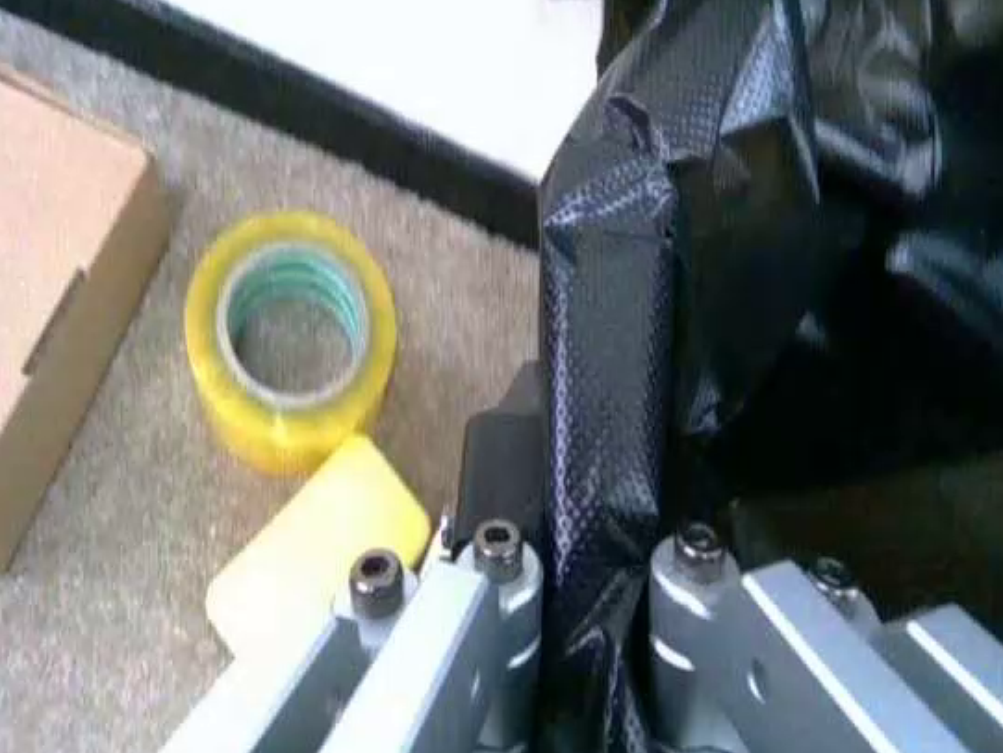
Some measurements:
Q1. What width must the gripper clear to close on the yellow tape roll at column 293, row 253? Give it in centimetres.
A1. 11.7

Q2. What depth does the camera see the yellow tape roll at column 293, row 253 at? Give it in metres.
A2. 0.376

